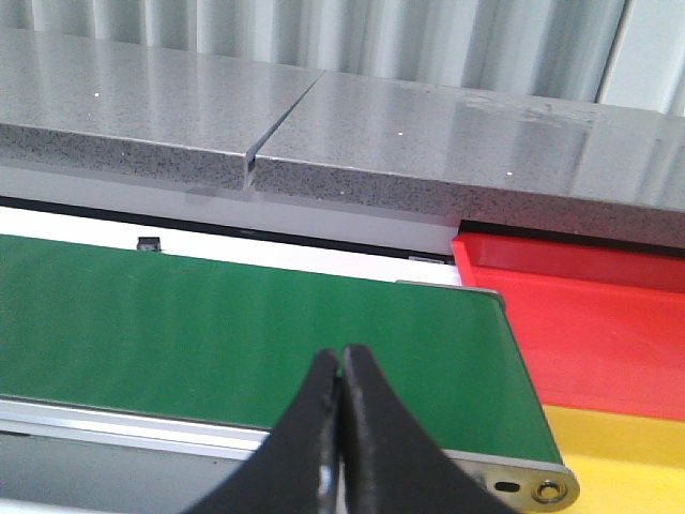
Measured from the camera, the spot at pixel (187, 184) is 56 centimeters away.
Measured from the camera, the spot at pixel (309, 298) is 35 centimeters away.
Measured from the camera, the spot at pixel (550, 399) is 34 centimeters away.
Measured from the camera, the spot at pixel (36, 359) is 27 centimeters away.
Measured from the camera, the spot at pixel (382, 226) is 57 centimeters away.
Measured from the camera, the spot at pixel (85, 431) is 25 centimeters away.
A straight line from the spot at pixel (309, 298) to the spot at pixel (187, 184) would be 27 centimeters long.
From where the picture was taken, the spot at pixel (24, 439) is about 26 centimeters away.
